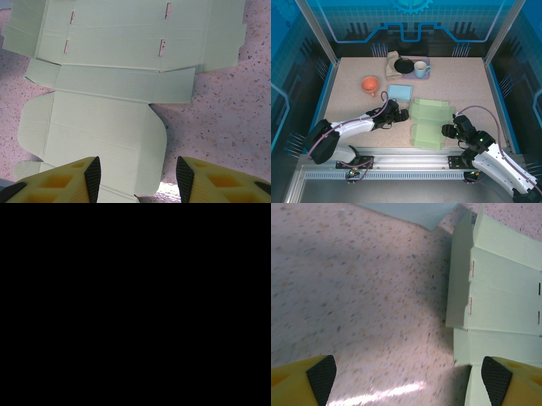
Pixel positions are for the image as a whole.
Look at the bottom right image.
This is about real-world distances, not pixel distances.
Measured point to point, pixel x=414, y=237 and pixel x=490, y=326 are 6 inches apart.
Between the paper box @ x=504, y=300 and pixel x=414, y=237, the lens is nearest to pixel x=414, y=237.
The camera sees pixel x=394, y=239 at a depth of 6 inches.
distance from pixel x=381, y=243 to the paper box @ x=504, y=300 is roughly 7 inches
